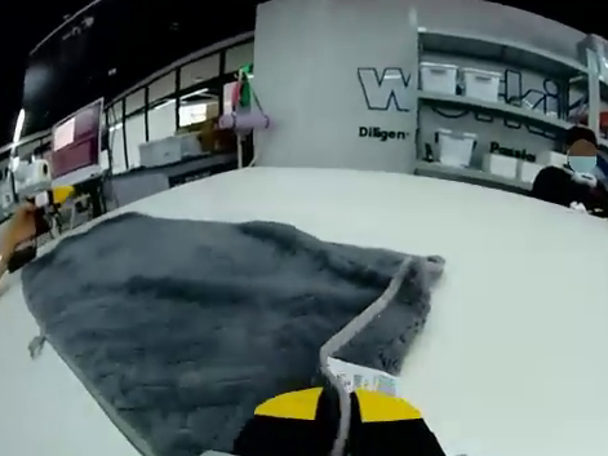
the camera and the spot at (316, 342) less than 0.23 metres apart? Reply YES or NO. YES
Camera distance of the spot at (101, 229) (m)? 0.48 metres
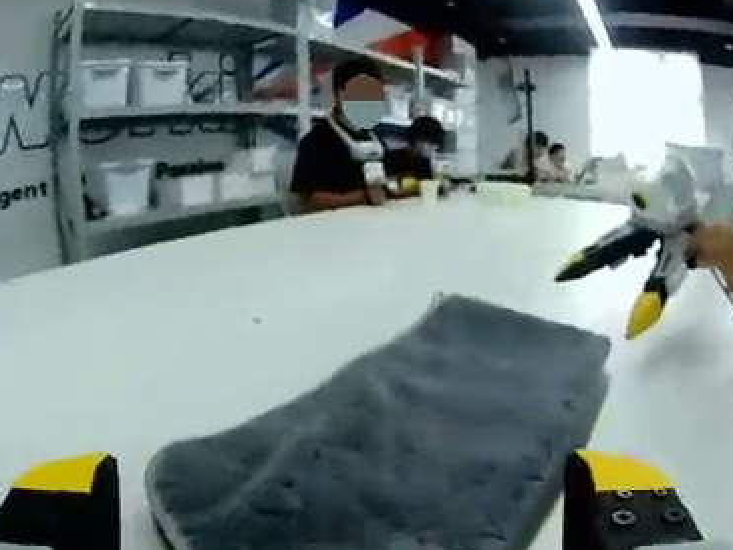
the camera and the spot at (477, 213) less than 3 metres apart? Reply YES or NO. YES
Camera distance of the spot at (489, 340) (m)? 0.35 metres
